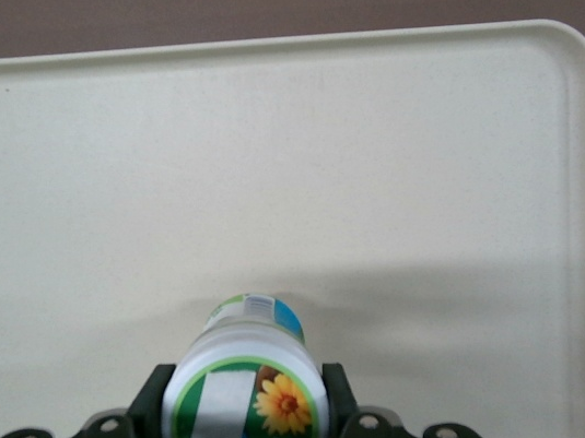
What is the distance between point (362, 56) and the green gum near (246, 413), measured point to point (millimetres)? Return JSON.
Answer: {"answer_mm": 198}
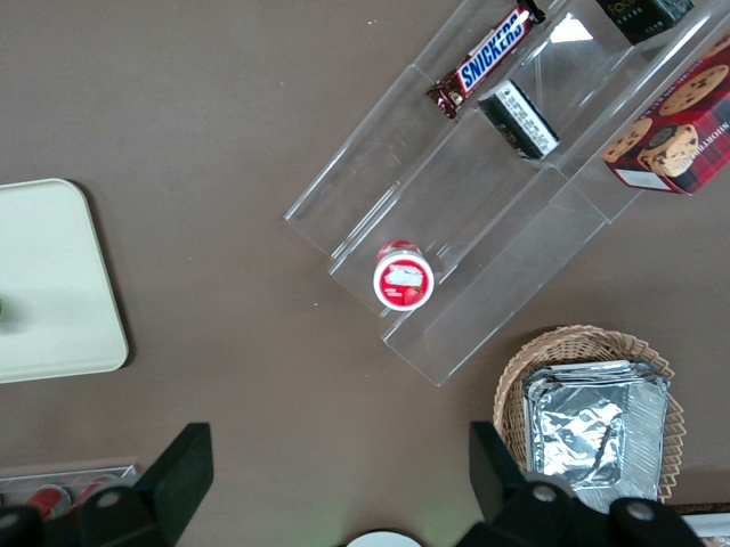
What is the distance between point (711, 440) and the tray near (46, 285), measured point to point (millimetres)? Return JSON.
Answer: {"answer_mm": 955}
